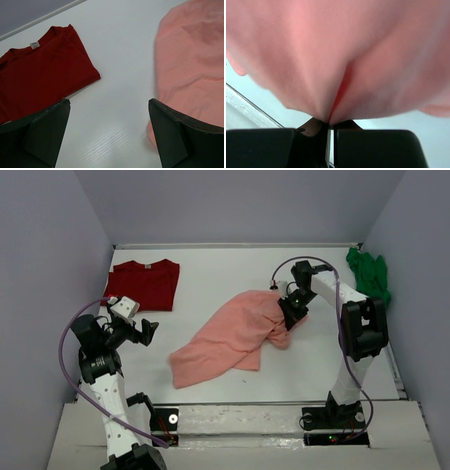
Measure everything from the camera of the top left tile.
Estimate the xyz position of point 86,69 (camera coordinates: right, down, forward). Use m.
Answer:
(-0.068, -0.039, 0.390)

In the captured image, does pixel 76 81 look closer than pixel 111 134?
No

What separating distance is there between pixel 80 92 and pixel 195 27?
1.274 feet

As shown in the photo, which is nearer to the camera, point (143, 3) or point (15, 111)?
point (15, 111)

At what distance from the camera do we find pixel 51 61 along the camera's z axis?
41.8 centimetres

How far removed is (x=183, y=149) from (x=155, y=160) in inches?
10.40

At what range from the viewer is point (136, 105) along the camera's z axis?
35.7cm

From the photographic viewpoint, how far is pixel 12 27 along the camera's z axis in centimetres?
54.4

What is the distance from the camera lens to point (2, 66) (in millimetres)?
433

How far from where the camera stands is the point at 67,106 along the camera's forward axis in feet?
0.489

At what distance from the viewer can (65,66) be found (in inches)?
15.95

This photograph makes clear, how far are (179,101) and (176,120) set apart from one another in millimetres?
284

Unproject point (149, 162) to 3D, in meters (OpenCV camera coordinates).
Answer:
(0.080, 0.167, 0.299)

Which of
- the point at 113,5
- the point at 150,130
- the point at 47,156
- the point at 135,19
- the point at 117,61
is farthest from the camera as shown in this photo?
the point at 113,5

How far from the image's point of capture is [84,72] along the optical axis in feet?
1.262

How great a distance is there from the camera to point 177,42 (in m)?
0.414

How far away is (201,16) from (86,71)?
1.288 feet

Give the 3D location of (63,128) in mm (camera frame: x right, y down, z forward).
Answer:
(-46, 43, 136)

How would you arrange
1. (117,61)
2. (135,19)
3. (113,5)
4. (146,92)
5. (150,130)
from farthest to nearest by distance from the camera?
(113,5) → (135,19) → (117,61) → (146,92) → (150,130)

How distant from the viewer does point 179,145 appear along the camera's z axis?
0.080m

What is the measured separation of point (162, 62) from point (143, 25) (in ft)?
0.533

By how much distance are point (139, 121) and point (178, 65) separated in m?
0.183

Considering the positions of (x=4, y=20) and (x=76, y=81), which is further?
(x=4, y=20)
